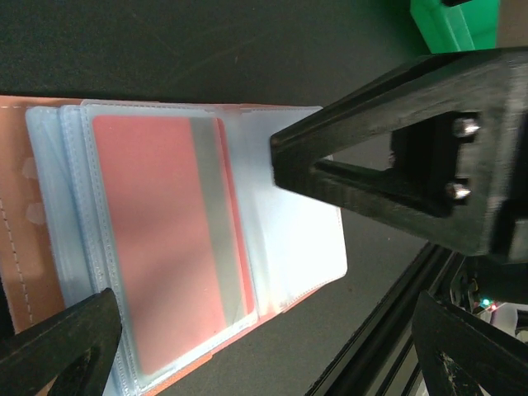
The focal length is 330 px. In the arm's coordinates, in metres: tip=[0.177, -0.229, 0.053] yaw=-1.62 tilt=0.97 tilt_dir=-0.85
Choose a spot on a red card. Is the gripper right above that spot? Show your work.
Red card: at (148, 247)
Spot straight below the gripper: (198, 300)
Gap right in the image ≈ -0.021 m
Gap up in the image ≈ 0.018 m
Image right, in the arm's axes = (cos(yaw), sin(yaw)) = (cos(-1.62), sin(-1.62)) = (-0.049, -0.999)
Image up, in the arm's axes = (-sin(yaw), cos(yaw)) = (0.999, -0.049)
Move = gap right × image right + gap up × image up = -0.021 × (-0.049, -0.999) + 0.018 × (0.999, -0.049) = (0.019, 0.020) m
New position = tip + move = (0.177, -0.229) + (0.019, 0.020) = (0.196, -0.209) m
Length of the move = √(0.019² + 0.020²) = 0.028 m
Lined up (within 0.02 m)? 0.028 ≥ 0.02, so no
